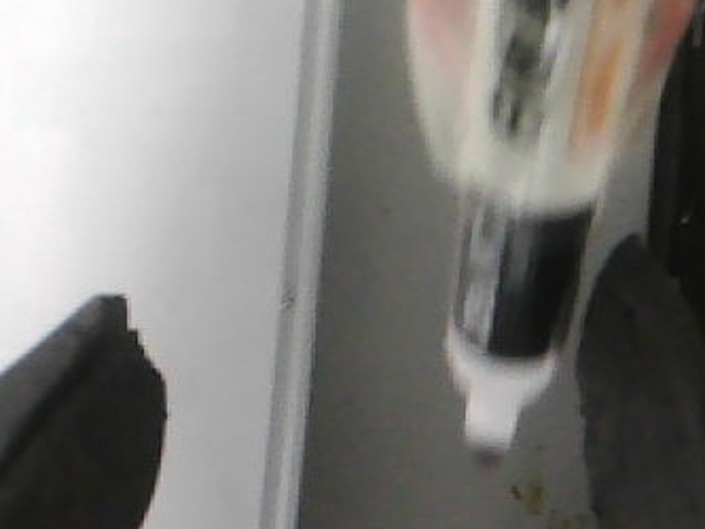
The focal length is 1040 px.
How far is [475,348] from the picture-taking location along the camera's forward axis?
0.453 feet

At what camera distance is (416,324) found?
108.5cm

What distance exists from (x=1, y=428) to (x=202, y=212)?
0.276 m

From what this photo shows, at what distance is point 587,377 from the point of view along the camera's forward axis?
12.3cm

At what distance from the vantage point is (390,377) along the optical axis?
3.590 feet

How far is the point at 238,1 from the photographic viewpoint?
357 millimetres

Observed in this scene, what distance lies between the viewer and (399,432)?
109.7 cm

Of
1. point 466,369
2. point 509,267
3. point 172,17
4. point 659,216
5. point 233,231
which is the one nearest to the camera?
point 509,267

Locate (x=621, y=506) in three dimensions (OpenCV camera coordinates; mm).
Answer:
(27, 24, 109)

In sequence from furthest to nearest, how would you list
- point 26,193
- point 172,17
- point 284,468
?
point 284,468, point 172,17, point 26,193

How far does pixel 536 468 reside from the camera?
3.514 feet

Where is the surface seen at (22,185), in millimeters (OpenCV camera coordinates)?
(-99, -24, 312)

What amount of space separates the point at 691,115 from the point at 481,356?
0.862m

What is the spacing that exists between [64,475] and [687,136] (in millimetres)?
924

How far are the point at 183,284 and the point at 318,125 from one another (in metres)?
0.079

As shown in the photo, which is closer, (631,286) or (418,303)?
(631,286)

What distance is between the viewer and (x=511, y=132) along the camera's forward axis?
94 millimetres

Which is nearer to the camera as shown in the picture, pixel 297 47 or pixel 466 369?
pixel 466 369

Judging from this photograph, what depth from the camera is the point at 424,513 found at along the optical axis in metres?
1.098

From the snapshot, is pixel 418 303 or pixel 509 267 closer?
pixel 509 267

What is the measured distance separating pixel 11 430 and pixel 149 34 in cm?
26.5

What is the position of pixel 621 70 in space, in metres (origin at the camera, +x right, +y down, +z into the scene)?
(0.023, -0.017, 0.088)

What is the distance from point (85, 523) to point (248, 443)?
29.8 centimetres
